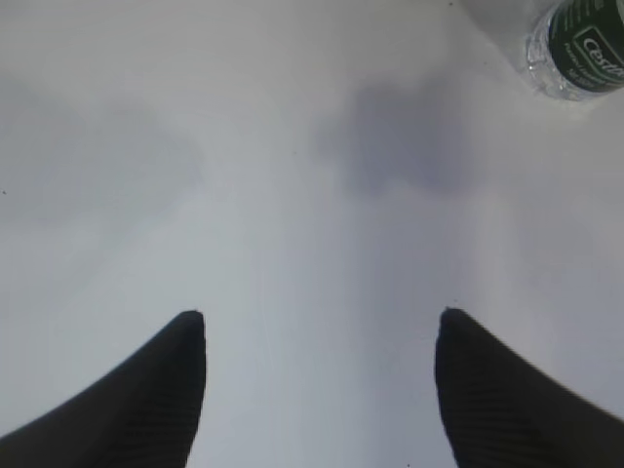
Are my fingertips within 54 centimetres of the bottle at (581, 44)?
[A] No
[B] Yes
B
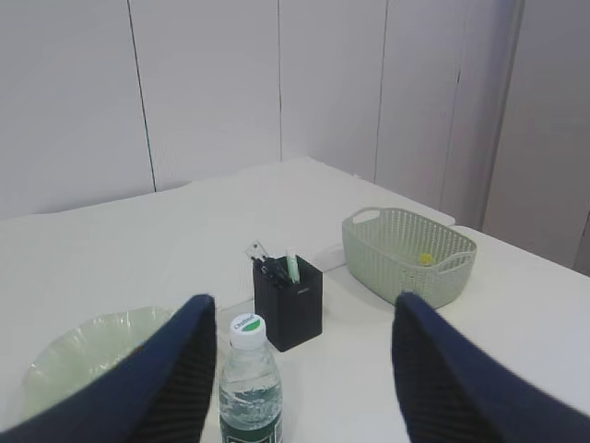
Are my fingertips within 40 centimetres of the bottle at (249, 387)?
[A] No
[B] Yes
B
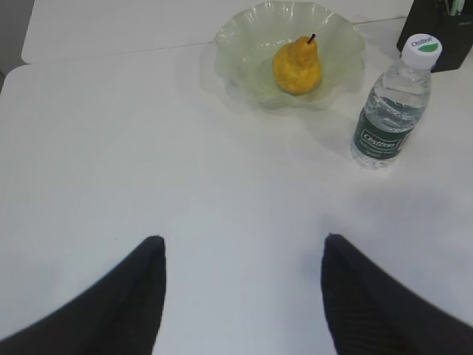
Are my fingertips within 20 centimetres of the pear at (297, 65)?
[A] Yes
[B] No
B
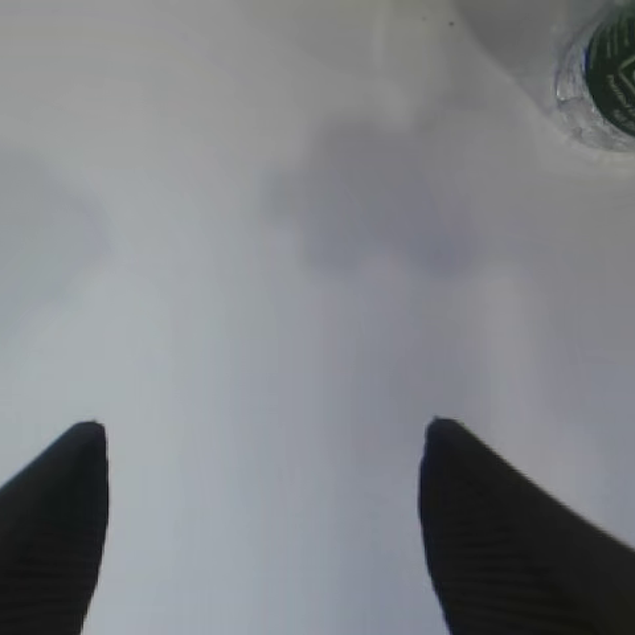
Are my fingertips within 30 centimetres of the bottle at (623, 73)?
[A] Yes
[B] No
A
